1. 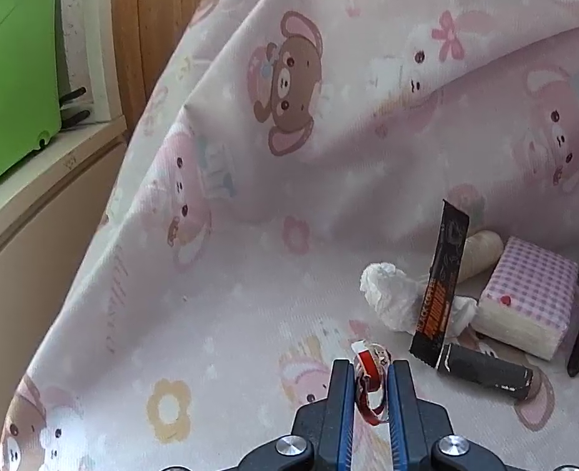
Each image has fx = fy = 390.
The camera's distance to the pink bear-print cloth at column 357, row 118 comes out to 230 mm.
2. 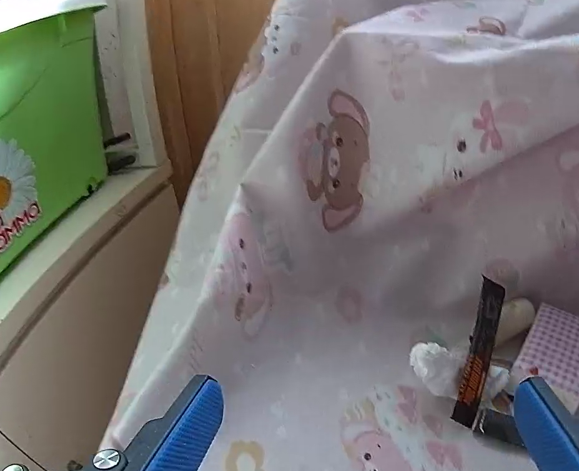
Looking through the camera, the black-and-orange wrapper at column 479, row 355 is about 201 mm away.
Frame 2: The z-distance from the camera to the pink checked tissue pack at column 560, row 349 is 188 mm.
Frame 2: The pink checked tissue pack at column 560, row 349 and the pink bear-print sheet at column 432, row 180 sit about 138 mm from each other.
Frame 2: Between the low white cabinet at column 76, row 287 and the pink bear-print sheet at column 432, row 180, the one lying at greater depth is the low white cabinet.
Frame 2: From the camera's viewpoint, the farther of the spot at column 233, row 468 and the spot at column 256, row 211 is the spot at column 256, row 211.
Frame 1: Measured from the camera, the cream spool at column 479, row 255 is 216 mm away.
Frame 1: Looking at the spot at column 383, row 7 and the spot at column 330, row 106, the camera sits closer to the spot at column 383, row 7.
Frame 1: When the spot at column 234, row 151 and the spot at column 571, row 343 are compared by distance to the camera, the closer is the spot at column 571, row 343.
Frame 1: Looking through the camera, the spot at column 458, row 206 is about 225 mm away.
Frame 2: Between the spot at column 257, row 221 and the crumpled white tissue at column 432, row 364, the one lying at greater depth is the spot at column 257, row 221.
